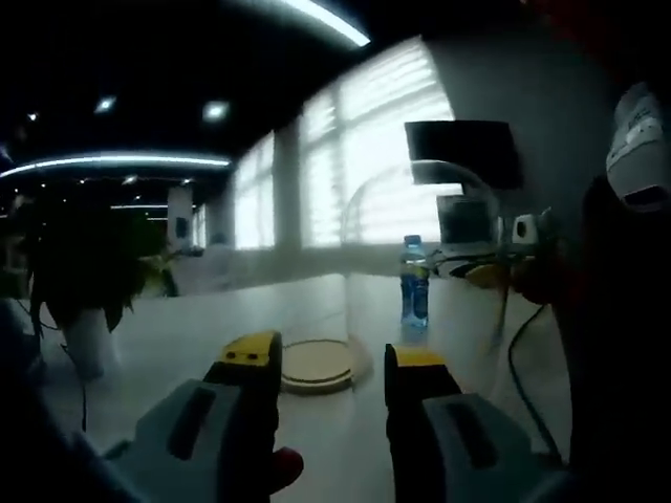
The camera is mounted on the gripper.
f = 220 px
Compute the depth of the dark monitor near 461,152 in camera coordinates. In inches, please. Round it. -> 38
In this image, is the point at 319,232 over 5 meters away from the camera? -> No.
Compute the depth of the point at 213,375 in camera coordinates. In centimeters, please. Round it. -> 6
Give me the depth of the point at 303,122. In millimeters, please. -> 2579
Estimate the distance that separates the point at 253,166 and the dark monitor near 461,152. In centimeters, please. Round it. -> 342
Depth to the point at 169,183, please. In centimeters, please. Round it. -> 374
